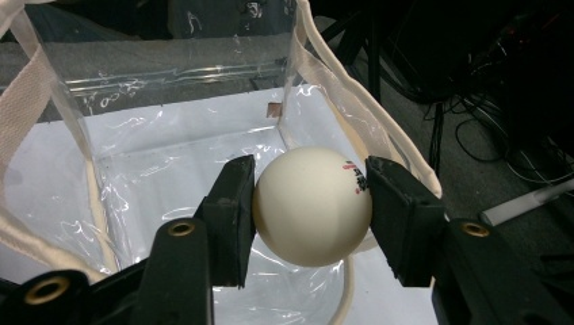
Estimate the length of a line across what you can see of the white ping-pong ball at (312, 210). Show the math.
Real size ≈ 3.9 cm
Edges: (312, 148), (312, 266)
Size in pixels = 266 - 148 = 118 px
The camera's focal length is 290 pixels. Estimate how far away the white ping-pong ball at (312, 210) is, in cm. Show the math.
Distance = focal length * real size / size in pixels = 290 * 3.9 / 118 = 9.6 cm
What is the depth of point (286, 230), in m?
0.09
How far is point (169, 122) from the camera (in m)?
0.39
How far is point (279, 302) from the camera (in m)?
0.31
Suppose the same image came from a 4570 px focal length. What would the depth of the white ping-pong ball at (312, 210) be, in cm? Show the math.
Distance = focal length * real size / size in pixels = 4570 * 3.9 / 118 = 151.0 cm
